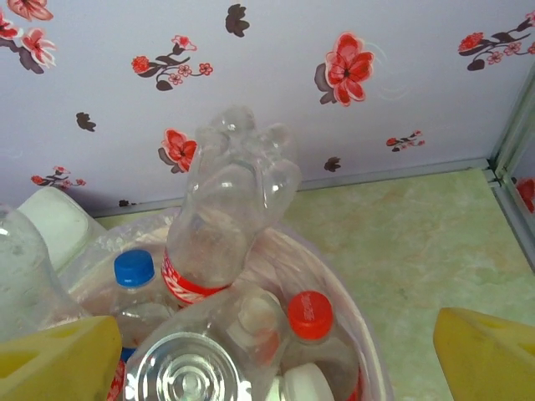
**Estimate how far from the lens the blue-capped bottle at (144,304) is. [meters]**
0.27 m

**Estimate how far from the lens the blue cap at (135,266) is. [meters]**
0.26 m

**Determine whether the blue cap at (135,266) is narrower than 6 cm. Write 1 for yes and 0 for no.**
1

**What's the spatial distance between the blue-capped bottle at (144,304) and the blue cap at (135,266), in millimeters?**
33 mm

